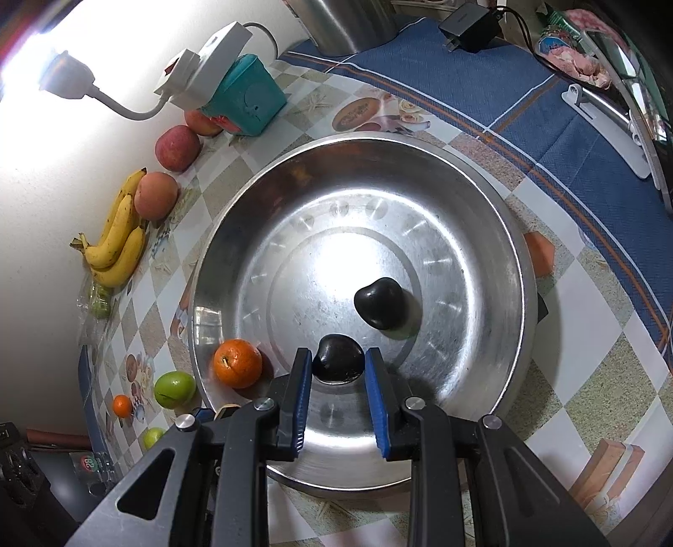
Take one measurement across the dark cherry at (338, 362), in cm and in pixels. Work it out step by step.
Physical size ≈ 2.6 cm
Endpoints: (338, 333), (338, 384)
Size in the image = 384 − 333 = 51 px
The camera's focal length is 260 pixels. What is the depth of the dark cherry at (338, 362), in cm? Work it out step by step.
Depth = focal length × physical size ÷ size in the image = 260 × 2.6 ÷ 51 = 13.3 cm
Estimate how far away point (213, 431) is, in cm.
6.7
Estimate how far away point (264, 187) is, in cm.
18.6
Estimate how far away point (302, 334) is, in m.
0.17
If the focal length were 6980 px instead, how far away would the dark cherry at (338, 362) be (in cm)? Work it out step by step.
Depth = focal length × physical size ÷ size in the image = 6980 × 2.6 ÷ 51 = 355.8 cm
